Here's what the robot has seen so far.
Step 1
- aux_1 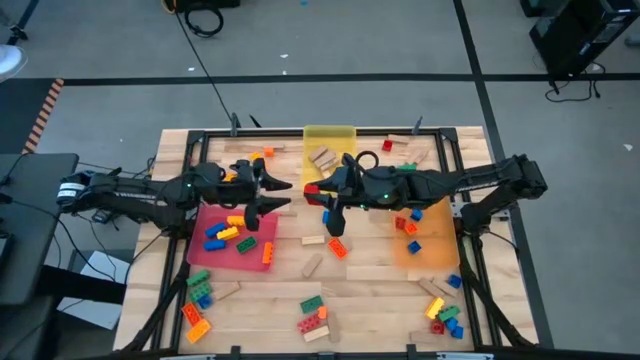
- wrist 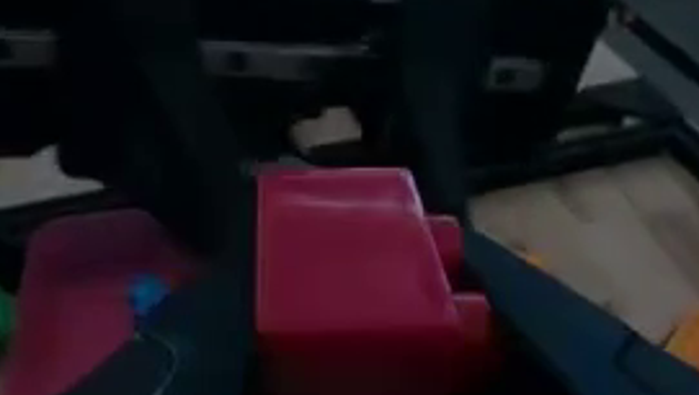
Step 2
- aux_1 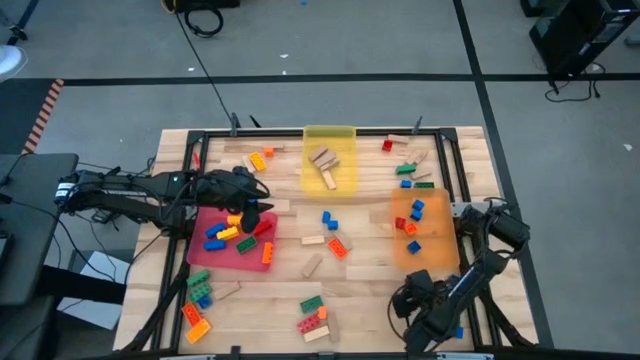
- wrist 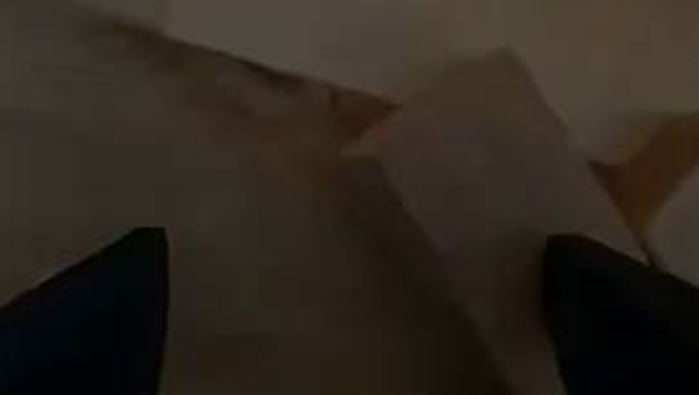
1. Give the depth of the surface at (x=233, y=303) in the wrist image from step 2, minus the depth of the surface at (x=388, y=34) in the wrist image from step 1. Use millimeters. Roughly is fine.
-108
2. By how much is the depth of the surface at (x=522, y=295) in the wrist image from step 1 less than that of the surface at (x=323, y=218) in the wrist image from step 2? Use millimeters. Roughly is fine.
26
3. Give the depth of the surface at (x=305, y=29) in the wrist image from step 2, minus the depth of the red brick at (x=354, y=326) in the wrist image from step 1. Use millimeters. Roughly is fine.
33
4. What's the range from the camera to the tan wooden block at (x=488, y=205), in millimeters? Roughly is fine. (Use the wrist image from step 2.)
111
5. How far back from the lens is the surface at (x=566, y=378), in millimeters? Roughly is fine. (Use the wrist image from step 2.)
104
